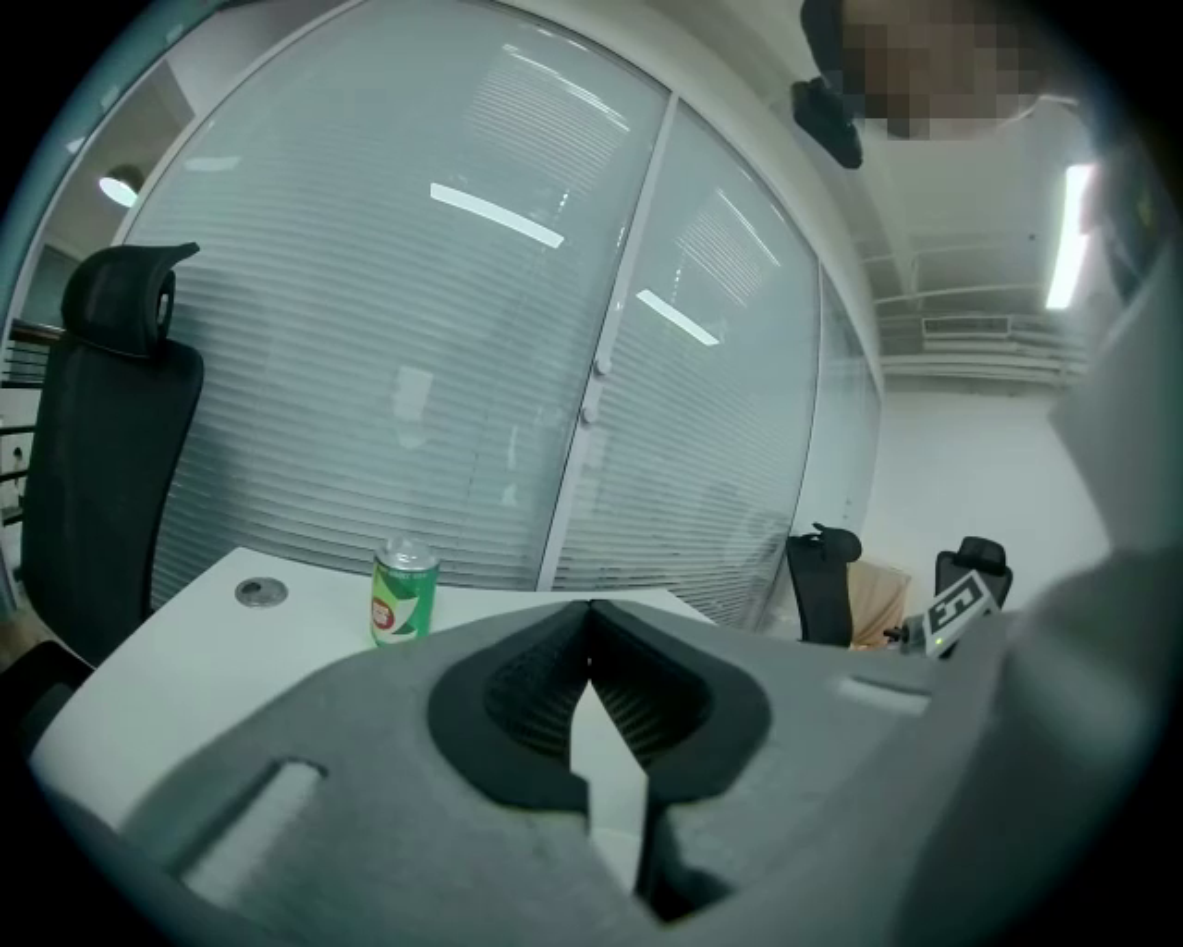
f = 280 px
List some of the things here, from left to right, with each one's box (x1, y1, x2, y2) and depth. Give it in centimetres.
1. green soda can: [370, 536, 438, 646]; 21.6 cm
2. black office chair: [786, 523, 861, 647]; 93.6 cm

